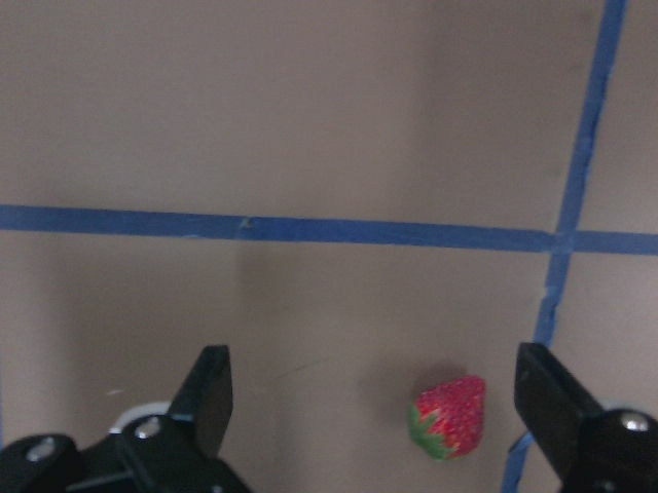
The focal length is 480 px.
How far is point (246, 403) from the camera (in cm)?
22.1
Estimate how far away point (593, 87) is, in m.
0.192
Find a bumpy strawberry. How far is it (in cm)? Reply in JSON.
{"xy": [446, 415], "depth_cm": 22.0}
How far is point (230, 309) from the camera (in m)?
0.208
